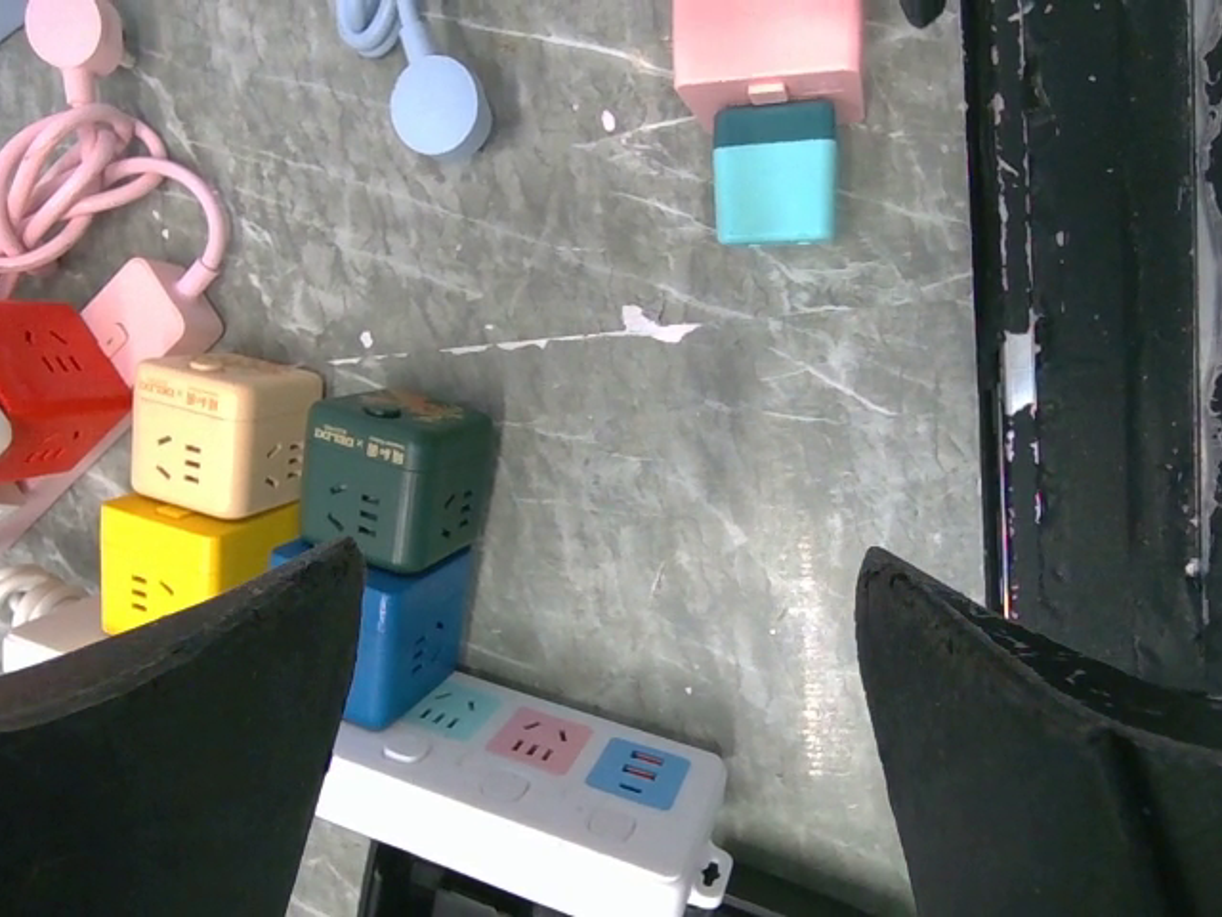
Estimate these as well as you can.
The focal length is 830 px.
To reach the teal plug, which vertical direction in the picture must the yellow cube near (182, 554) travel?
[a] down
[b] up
b
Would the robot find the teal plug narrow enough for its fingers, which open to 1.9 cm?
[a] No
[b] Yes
a
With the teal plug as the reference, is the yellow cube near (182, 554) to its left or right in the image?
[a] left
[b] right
a
